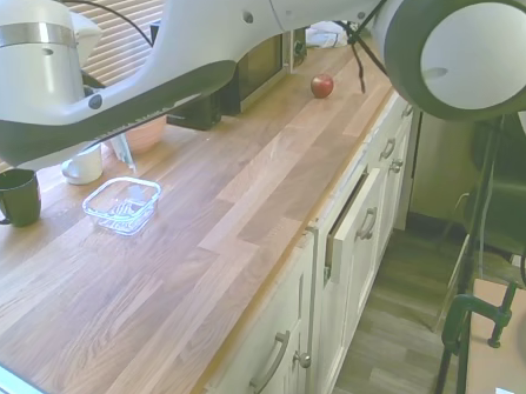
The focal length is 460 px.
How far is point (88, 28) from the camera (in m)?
0.614
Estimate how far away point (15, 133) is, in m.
0.433
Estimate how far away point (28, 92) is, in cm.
43.5
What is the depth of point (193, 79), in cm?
38.4
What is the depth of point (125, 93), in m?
0.405
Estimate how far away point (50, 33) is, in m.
0.448
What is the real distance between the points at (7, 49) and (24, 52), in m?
0.015
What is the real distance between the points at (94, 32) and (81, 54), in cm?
3.8
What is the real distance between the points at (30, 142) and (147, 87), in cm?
12.9
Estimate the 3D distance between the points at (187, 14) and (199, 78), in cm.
5.2
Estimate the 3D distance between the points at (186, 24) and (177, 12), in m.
0.012
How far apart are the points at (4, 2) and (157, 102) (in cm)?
18.3
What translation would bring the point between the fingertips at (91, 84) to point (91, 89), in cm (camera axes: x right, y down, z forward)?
0.3, 1.1, -1.2
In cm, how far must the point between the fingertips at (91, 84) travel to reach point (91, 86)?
2.2
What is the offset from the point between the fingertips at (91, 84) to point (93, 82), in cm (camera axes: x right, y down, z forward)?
0.9, 0.1, -2.2
